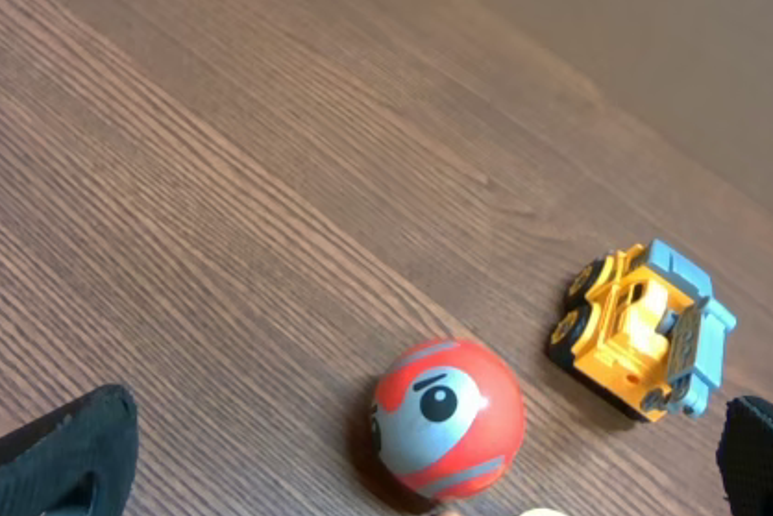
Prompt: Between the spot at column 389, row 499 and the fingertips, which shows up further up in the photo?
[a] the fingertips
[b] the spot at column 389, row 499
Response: a

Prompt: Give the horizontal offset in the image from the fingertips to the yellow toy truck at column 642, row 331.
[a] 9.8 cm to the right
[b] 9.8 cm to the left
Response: a

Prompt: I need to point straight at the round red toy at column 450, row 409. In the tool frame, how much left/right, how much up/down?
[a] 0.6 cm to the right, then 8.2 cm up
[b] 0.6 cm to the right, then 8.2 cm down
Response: b

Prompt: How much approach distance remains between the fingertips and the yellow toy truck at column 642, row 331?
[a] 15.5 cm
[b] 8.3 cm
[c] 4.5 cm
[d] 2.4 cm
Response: a

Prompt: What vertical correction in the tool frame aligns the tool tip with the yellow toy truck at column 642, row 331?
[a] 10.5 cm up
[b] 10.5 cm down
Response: b

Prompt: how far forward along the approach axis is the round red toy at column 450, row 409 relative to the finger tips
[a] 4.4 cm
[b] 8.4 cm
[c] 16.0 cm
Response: b

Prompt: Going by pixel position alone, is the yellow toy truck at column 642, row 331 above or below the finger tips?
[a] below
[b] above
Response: b

